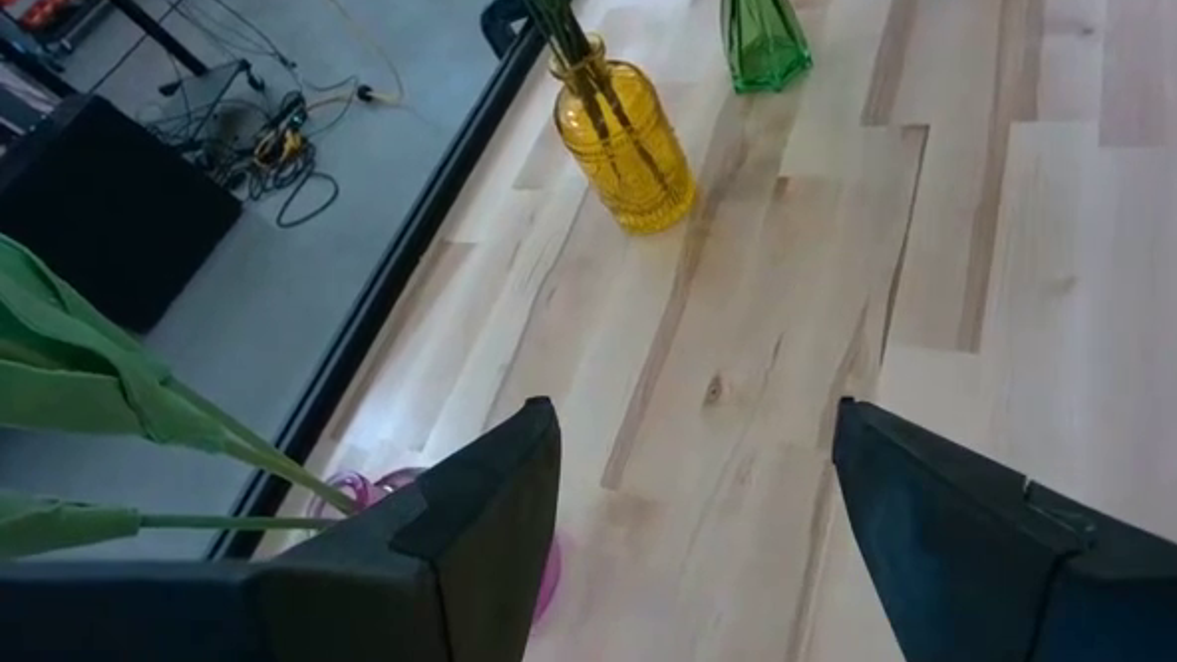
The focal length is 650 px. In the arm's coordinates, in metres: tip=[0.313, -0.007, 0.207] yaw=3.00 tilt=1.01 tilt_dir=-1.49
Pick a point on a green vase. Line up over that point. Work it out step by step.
Green vase: pixel (766, 46)
Where the gripper would land: (835, 636)
Gap right in the picture ≈ 0.019 m, ignoring height (the point only appears left of the landing spot because of the viewpoint)
Gap up in the picture ≈ 0.362 m
Picture right, in the arm's axes = (cos(yaw), sin(yaw)) = (cos(3.00), sin(3.00)) = (-0.990, 0.141)
Picture up, in the arm's axes = (-sin(yaw), cos(yaw)) = (-0.141, -0.990)
Move = gap right × picture right + gap up × picture up = 0.019 × (-0.990, 0.141) + 0.362 × (-0.141, -0.990) = (-0.070, -0.356) m
New position = tip + move = (0.313, -0.007) + (-0.070, -0.356) = (0.243, -0.363) m
Distance to move = √((-0.070)² + (-0.356)²) = 0.363 m
Lined up before the move (within 0.02 m)? 0.363 ≥ 0.02, so no
